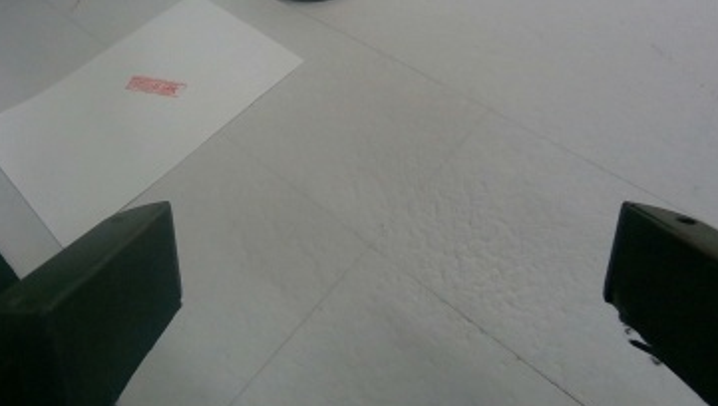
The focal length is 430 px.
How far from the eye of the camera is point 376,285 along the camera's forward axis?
0.173 metres

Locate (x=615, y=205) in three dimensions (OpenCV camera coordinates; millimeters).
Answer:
(107, 1, 182)

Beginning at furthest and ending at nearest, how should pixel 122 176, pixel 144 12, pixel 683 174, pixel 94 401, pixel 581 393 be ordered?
pixel 144 12, pixel 122 176, pixel 683 174, pixel 581 393, pixel 94 401

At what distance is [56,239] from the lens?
0.632 ft

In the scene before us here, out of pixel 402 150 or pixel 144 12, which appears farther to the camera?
pixel 144 12

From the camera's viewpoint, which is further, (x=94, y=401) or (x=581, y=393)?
(x=581, y=393)

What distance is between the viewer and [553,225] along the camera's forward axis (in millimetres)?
180

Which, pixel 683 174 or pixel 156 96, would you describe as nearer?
pixel 683 174

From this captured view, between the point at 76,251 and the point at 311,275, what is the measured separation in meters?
0.113

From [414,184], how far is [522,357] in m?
0.081

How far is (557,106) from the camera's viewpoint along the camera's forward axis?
0.209 metres

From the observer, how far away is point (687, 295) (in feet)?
0.242

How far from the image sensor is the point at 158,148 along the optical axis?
214 millimetres

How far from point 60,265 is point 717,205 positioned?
224 millimetres

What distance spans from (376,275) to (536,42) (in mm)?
155

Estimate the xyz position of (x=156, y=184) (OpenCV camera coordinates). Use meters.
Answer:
(-0.097, -0.009, 0.204)

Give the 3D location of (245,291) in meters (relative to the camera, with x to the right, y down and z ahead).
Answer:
(-0.046, 0.036, 0.176)

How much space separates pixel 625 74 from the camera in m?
0.215

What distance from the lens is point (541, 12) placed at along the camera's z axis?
0.789ft

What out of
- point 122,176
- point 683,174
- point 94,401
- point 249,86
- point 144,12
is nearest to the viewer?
point 94,401

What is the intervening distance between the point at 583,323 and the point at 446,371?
54 mm

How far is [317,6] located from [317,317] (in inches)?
7.32

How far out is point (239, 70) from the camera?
0.236m
